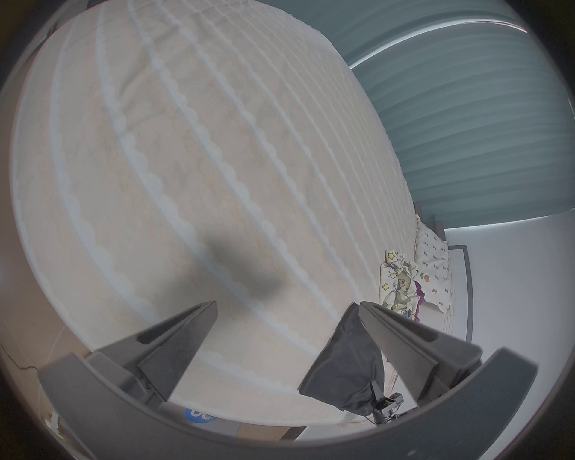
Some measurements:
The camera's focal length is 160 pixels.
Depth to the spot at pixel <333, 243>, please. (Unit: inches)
Its depth is about 10.8 in.
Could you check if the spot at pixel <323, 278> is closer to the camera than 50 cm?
yes
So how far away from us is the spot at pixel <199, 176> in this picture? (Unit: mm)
That's 144 mm.
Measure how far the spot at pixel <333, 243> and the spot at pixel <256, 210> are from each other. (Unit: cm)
About 15.8 cm, straight-line.
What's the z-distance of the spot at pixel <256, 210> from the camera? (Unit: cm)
Close to 18.5 cm.
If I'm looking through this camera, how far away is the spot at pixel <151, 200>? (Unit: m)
The depth is 0.114 m.
